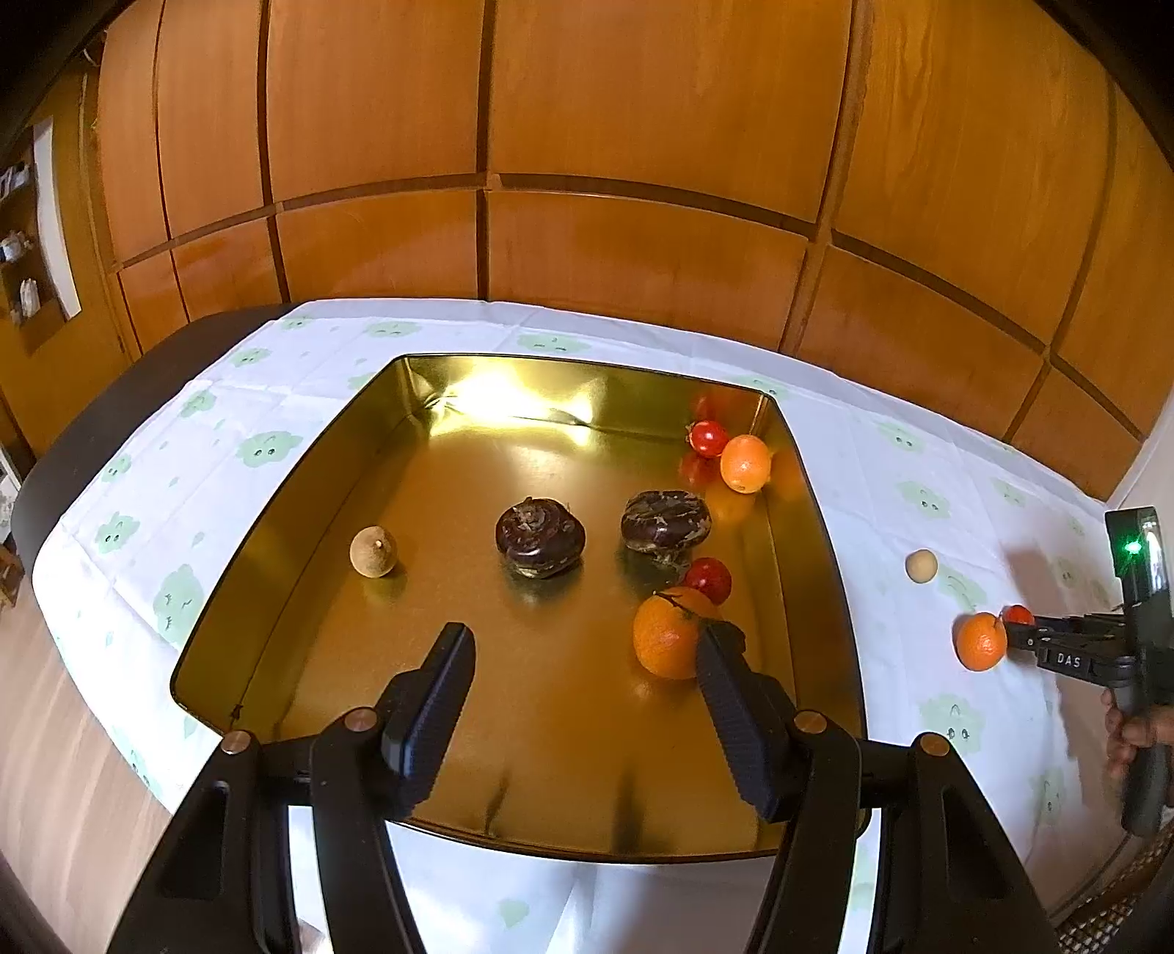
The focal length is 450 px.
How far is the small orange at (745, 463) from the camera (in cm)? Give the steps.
Actual size ≈ 3.8 cm
Endpoints: (745, 434), (745, 493)
Size in pixels = 493 - 434 = 59 px
Distance from the camera = focal length * actual size / size in pixels = 450 * 3.8 / 59 = 29.0 cm
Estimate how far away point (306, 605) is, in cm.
20.9
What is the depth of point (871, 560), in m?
0.266
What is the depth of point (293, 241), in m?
0.495
